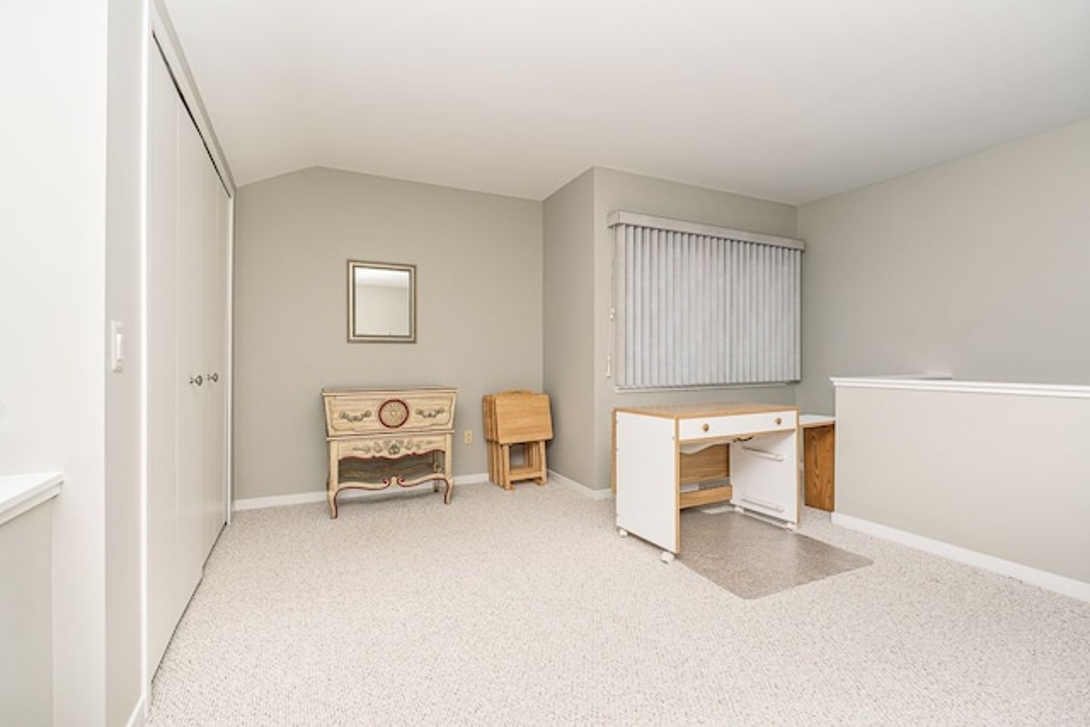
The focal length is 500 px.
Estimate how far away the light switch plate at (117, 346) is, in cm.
125.4
